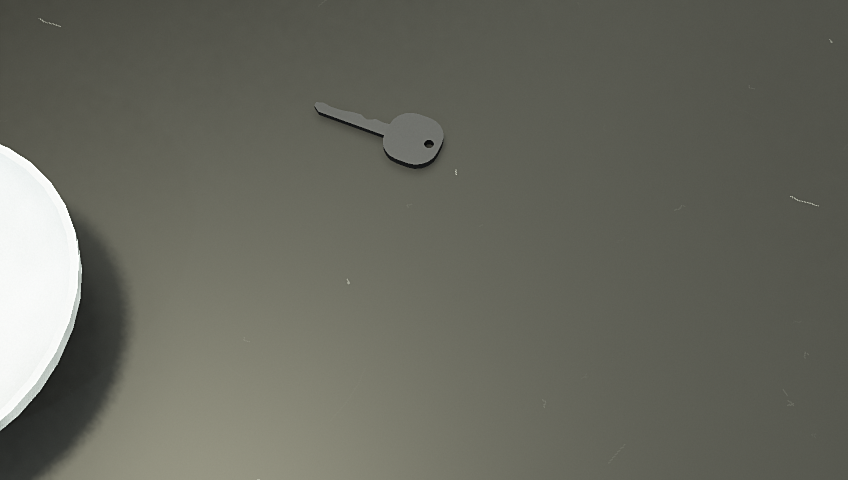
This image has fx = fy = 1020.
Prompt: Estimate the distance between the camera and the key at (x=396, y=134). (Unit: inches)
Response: 17

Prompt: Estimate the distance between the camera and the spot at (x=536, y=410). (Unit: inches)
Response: 15

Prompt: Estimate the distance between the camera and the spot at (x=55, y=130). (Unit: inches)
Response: 17

